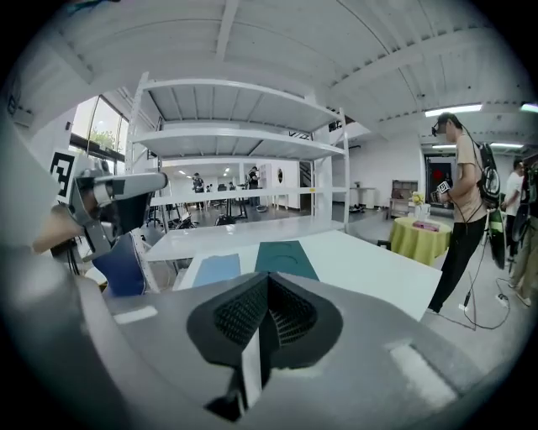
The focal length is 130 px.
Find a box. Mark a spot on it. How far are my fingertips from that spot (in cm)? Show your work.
Where the fingertips would meet: pixel (261, 270), depth: about 10.7 cm
Box: pixel (286, 256), depth: about 36.8 cm
Ahead = object depth - fingertip depth = 36.8 - 10.7 = 26.1 cm
Right of the fingertips: about 5.9 cm
Down from the fingertips: about 8.5 cm
Straight-line distance = sqrt(ahead^2 + right^2 + down^2) = sqrt(26.1^2 + 5.9^2 + 8.5^2) = 28.1 cm
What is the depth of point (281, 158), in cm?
155.9
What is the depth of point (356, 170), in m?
4.152
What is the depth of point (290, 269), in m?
0.303
